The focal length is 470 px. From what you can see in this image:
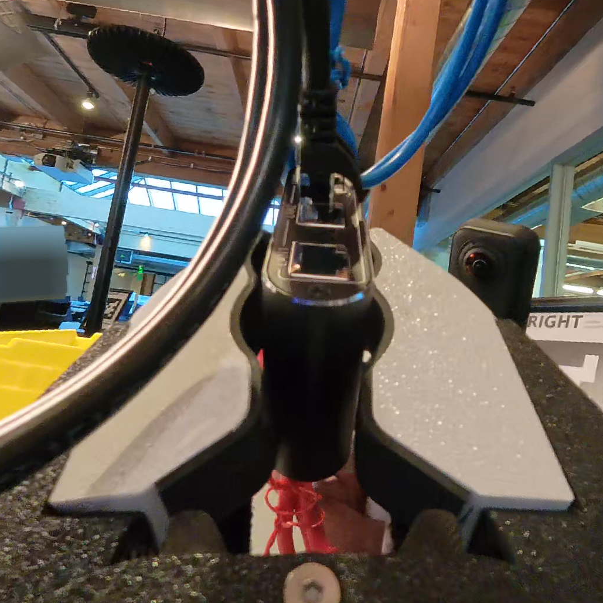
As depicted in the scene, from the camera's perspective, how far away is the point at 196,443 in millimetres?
71

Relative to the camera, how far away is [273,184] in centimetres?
7.3

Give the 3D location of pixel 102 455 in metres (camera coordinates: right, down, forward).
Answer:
(-0.028, 0.022, 0.070)

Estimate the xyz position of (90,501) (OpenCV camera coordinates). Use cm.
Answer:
(-2.7, 2.6, 6.5)

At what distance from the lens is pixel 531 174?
3.39 m

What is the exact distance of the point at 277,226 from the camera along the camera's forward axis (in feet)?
0.34

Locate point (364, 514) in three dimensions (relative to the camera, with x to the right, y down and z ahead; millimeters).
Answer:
(31, 101, 233)

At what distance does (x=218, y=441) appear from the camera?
7.1cm

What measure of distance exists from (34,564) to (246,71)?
4884mm

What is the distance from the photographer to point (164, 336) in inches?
2.63

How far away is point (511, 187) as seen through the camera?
372.7cm

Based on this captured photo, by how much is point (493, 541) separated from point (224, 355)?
0.165 ft

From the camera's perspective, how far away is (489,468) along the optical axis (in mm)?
67

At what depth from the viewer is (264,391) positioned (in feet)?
0.34
